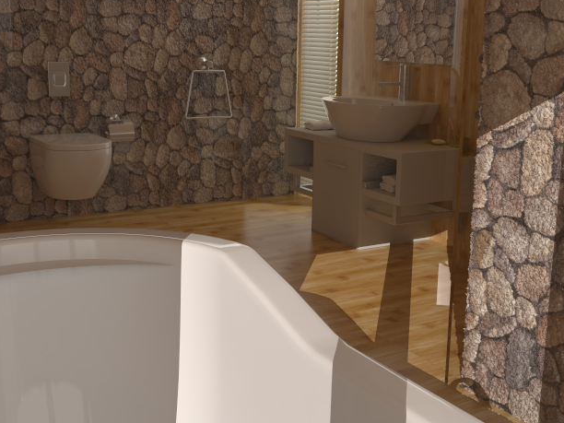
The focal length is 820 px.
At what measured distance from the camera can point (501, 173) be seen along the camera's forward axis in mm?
2396

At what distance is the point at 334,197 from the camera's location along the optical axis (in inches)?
179

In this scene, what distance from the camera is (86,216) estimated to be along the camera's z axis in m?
5.09

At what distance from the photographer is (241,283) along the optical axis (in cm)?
164

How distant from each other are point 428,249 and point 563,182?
7.36 feet

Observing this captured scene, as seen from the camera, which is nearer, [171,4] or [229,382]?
[229,382]

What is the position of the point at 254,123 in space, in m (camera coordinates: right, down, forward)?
(-0.18, -0.60, 5.57)

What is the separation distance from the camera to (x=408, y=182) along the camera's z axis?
4.05 metres

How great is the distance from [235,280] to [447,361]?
1.27 metres

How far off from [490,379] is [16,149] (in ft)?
10.8

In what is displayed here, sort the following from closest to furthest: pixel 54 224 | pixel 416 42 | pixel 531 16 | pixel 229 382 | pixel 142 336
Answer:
1. pixel 229 382
2. pixel 142 336
3. pixel 531 16
4. pixel 416 42
5. pixel 54 224

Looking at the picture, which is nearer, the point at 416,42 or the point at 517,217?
the point at 517,217

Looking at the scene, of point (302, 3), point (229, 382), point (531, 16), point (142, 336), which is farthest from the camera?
point (302, 3)

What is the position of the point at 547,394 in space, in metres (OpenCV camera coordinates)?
(0.77, 0.53, 2.32)

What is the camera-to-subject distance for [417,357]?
2.95 m

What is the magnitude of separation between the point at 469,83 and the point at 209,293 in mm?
1176

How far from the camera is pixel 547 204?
7.39ft

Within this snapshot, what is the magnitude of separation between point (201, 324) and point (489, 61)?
122 cm

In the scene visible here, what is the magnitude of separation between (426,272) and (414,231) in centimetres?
60

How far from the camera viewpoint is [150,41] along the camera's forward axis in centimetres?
509

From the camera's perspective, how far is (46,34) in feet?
15.7

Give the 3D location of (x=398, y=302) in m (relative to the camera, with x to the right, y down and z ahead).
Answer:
(0.51, 0.40, 3.54)

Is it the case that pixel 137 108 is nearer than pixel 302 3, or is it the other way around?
pixel 137 108
